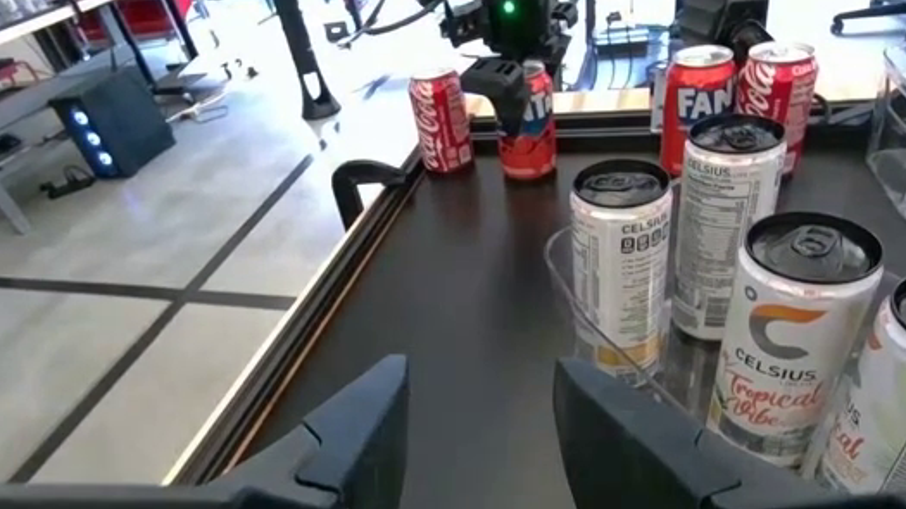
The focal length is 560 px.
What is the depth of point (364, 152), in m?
3.072
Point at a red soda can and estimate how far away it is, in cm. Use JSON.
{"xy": [437, 97], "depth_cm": 65.2}
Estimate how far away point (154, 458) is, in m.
1.647
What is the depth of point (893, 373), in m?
0.218
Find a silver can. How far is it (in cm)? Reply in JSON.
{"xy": [736, 142], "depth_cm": 33.5}
